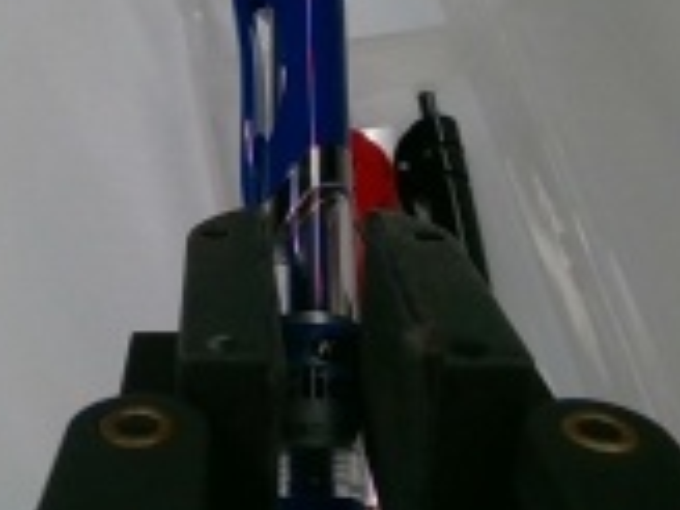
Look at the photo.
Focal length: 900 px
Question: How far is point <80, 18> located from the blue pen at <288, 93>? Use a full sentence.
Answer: In the real scene, point <80, 18> and the blue pen at <288, 93> are separated by 14.1 cm, point to point.

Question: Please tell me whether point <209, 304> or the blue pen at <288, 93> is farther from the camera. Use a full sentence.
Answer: Comparing the blue pen at <288, 93> and point <209, 304>, the more distant object is the blue pen at <288, 93>.

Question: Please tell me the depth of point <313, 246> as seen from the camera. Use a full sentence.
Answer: Measured from the camera, point <313, 246> is 9.6 cm away.

